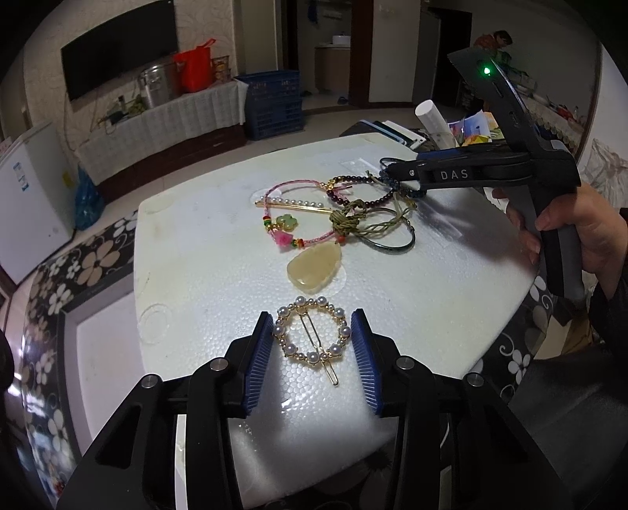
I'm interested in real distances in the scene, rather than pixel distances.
the spot at x=357, y=149 distance from the spot at x=140, y=374:
360 millimetres
the spot at x=138, y=314 distance from the spot at x=436, y=177:
230 millimetres
the spot at x=235, y=409 distance from the spot at x=300, y=339:
65 millimetres
